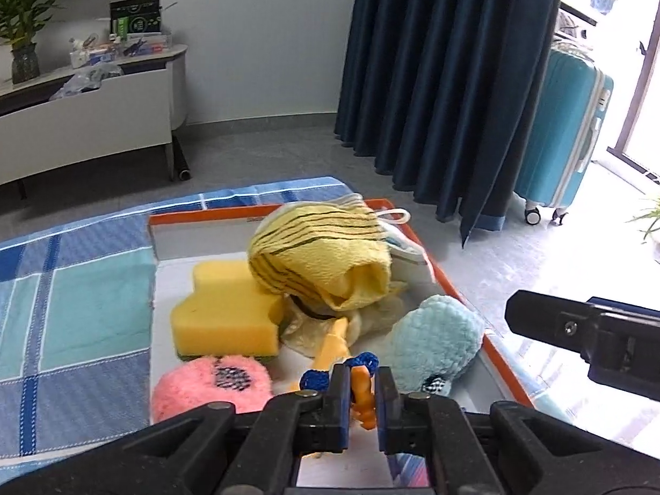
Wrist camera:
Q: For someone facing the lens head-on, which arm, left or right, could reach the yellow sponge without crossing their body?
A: Right
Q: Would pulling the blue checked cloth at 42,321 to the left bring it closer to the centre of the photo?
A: No
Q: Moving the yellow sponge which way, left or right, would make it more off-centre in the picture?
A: Left
